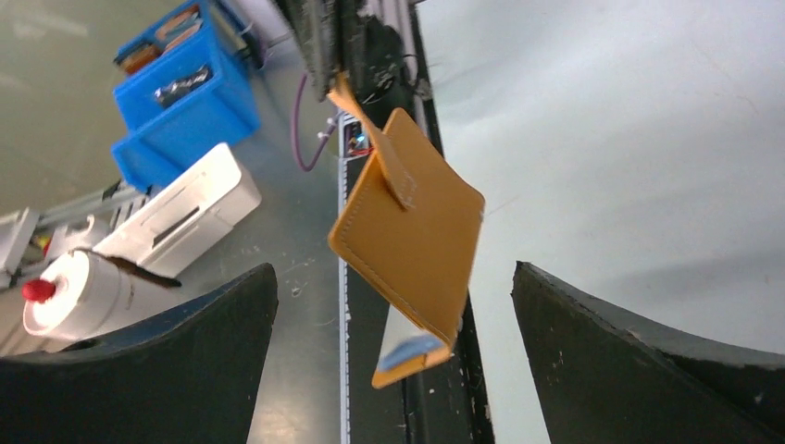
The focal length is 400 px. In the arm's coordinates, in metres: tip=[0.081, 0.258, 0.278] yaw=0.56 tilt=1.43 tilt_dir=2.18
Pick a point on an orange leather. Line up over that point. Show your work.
Orange leather: at (404, 235)
Going straight down, the gripper lands at: (409, 285)
Gap right in the image ≈ -0.002 m
Gap up in the image ≈ 0.024 m
Image right, in the arm's axes = (cos(yaw), sin(yaw)) = (cos(0.56), sin(0.56)) = (0.847, 0.531)
Image up, in the arm's axes = (-sin(yaw), cos(yaw)) = (-0.531, 0.847)
Move = gap right × image right + gap up × image up = -0.002 × (0.847, 0.531) + 0.024 × (-0.531, 0.847) = (-0.014, 0.019) m
Target = tip + move = (0.081, 0.258) + (-0.014, 0.019) = (0.067, 0.277) m
Length of the move = √((-0.014)² + 0.019²) = 0.024 m
Lined up before the move (within 0.02 m)? 0.024 ≥ 0.02, so no
